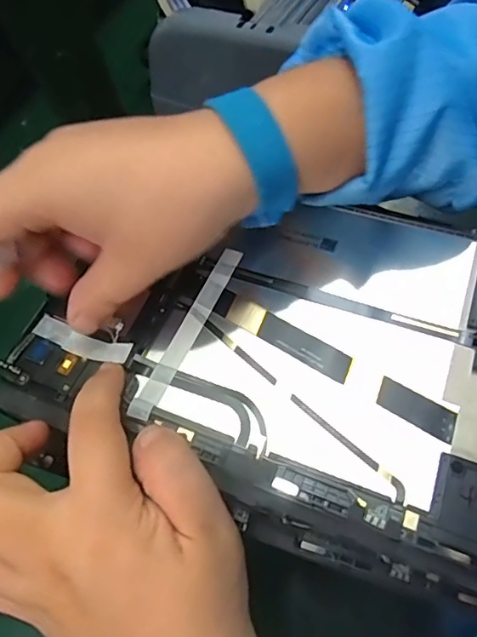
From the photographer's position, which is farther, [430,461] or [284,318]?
[284,318]

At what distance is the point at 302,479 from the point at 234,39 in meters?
0.295

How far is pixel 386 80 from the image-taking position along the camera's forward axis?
19.1 centimetres

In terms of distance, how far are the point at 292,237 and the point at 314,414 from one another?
94mm

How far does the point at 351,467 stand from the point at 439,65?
171mm

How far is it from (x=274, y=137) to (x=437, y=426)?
0.133m

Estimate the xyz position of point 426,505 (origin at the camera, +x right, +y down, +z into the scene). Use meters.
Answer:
(0.071, 0.069, 0.193)

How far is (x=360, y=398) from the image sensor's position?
21.6 cm

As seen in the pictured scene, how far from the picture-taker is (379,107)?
0.195 metres

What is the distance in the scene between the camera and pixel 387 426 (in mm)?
209

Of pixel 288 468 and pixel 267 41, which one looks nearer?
pixel 288 468

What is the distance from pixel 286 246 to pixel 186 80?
0.735ft

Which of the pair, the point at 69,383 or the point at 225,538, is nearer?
the point at 225,538

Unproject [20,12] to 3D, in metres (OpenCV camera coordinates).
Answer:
(-0.146, -0.206, 0.333)

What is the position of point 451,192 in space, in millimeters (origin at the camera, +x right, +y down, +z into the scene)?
(114, -66, 255)

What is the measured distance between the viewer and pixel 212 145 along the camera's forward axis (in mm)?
189

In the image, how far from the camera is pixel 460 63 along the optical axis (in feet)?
0.667

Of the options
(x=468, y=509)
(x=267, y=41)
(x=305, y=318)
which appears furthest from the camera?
(x=267, y=41)

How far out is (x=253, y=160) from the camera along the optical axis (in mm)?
191

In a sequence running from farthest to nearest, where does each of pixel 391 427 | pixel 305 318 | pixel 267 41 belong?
pixel 267 41 → pixel 305 318 → pixel 391 427

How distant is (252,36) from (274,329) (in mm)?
221

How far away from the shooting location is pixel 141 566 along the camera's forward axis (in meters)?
0.190

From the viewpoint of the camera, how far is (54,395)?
238mm
